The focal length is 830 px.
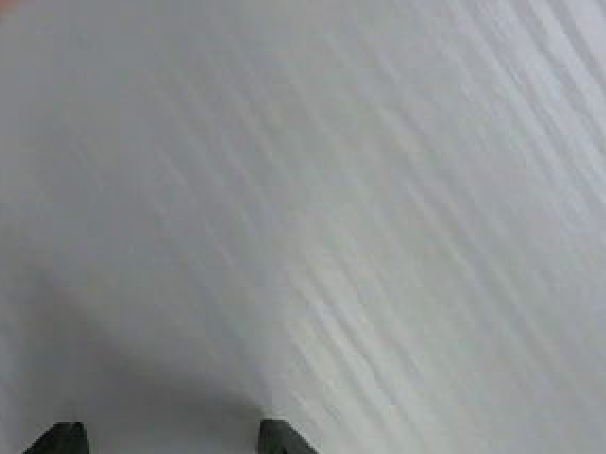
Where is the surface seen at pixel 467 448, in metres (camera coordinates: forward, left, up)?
(0.154, -0.030, -0.041)

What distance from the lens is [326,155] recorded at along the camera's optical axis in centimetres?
13.9

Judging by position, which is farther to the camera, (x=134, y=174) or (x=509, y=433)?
(x=509, y=433)

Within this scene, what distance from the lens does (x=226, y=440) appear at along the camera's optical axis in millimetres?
145

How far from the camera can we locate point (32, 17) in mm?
126

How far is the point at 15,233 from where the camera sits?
131 millimetres

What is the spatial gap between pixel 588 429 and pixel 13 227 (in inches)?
4.29

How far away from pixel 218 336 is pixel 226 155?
0.101ft

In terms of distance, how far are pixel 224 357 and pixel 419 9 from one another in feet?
0.209

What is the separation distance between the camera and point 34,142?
0.129 meters

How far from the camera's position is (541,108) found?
0.144 meters

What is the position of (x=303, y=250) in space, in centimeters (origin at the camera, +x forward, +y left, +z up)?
(14.1, 0.0, -0.4)

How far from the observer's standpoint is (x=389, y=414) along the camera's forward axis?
150 mm

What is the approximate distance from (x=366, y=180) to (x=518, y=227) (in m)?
0.028

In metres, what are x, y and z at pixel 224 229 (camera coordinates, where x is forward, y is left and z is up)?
(0.138, 0.013, 0.000)

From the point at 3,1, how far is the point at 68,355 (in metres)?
0.058

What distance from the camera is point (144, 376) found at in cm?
14.0

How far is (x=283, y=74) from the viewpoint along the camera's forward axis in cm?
13.5
